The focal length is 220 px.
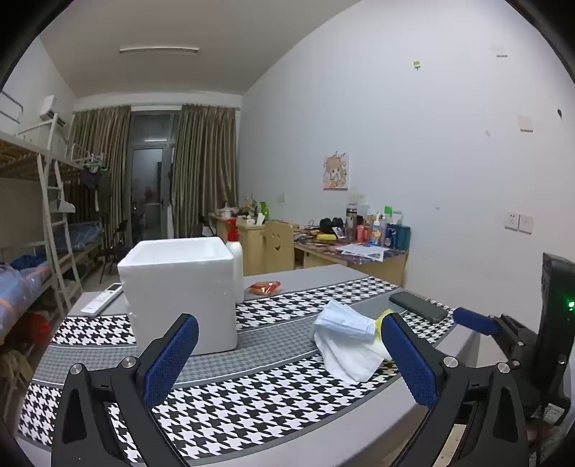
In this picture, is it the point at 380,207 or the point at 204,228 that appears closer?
the point at 380,207

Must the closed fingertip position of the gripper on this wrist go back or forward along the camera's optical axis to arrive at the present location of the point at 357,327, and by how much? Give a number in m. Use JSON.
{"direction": "forward", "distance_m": 0.163}

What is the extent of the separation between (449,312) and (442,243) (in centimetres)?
77.8

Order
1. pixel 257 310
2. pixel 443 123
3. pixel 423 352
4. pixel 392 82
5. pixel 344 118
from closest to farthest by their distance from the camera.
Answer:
1. pixel 423 352
2. pixel 257 310
3. pixel 443 123
4. pixel 392 82
5. pixel 344 118

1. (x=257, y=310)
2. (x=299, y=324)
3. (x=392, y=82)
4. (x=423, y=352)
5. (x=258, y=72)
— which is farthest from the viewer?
(x=258, y=72)

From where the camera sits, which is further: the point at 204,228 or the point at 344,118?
the point at 204,228

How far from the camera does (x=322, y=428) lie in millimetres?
191

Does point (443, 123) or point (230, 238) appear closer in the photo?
point (230, 238)

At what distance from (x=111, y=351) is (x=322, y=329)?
0.363m

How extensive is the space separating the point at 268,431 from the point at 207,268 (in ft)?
0.734

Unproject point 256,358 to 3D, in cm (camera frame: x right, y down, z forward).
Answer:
(-5.2, 17.2, 32.1)

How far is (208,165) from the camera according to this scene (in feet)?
11.612

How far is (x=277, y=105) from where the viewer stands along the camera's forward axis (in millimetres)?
2467

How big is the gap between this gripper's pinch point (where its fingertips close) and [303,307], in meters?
0.393

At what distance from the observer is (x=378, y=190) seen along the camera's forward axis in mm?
1410

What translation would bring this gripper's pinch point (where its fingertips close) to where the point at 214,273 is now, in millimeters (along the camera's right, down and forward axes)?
(-103, -3, 164)

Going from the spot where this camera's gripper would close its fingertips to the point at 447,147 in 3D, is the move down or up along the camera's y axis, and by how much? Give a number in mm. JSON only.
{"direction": "up", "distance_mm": 627}

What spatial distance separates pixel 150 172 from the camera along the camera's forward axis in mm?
3171

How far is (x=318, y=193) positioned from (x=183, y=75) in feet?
10.235

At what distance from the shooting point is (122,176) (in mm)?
2795

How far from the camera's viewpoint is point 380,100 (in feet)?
4.092

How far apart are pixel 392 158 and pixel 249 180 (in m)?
2.508

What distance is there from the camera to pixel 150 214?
3326 mm

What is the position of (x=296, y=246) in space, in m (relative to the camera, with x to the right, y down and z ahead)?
(0.043, -0.021, 1.283)

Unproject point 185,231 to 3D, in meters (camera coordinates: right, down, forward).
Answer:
(-1.770, -0.316, 3.508)

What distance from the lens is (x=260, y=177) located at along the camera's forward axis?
3013 mm

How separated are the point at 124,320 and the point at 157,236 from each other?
12.173 feet
